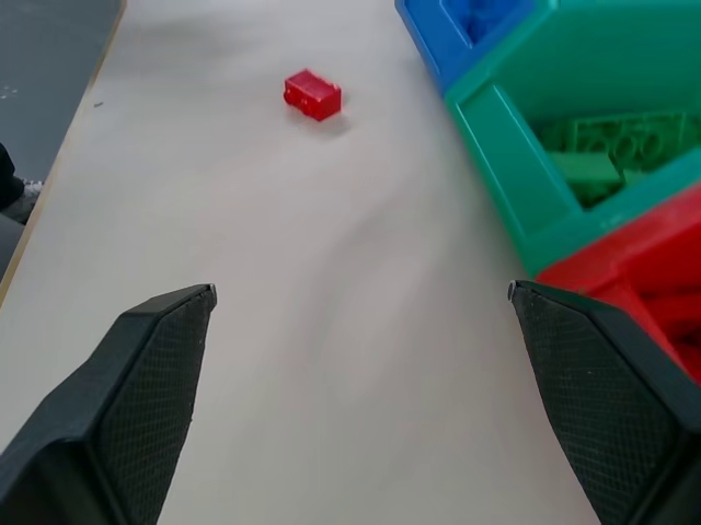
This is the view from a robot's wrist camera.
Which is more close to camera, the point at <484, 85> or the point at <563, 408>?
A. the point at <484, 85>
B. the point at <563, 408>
B.
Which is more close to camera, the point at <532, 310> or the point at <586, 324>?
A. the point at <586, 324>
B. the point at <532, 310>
A.
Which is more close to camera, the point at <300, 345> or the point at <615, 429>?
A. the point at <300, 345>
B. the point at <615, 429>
B.
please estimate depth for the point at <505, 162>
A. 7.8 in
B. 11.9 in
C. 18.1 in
A.
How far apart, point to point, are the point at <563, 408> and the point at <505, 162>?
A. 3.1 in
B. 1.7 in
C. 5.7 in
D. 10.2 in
C.
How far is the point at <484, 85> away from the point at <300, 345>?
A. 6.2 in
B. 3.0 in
A.
